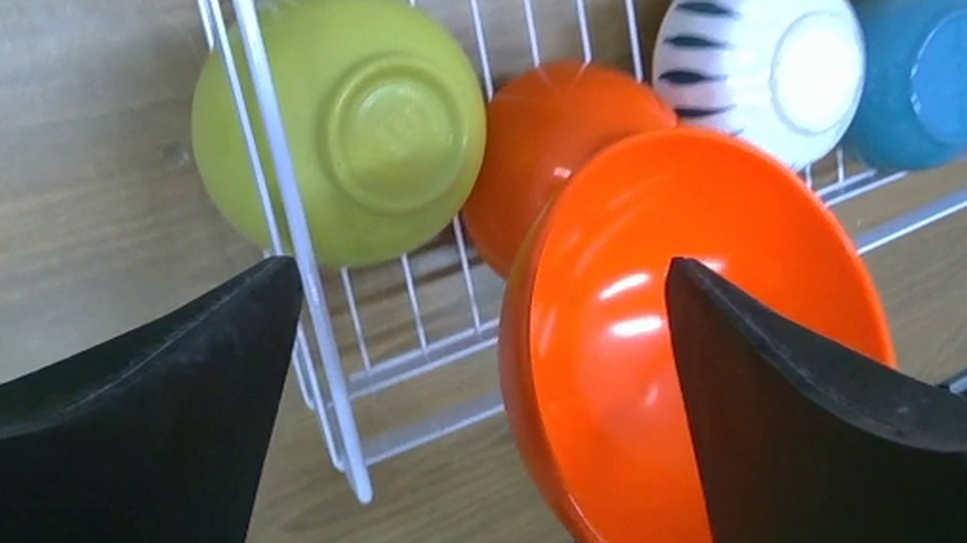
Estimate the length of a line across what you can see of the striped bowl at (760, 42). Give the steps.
Physical size: about 9.9 cm
Edges: (668, 12), (860, 92)
Size in the image = sqrt((860 - 668)^2 + (92 - 12)^2) = 208 px
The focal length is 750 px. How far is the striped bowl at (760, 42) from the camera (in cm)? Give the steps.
Distance from the camera = focal length * physical size / size in the image = 750 * 9.9 / 208 = 35.7 cm
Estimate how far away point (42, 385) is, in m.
0.083
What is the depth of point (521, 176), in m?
0.303
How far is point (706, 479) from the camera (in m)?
0.120
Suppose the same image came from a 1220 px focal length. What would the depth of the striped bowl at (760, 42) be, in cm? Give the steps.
Distance from the camera = focal length * physical size / size in the image = 1220 * 9.9 / 208 = 58.1 cm
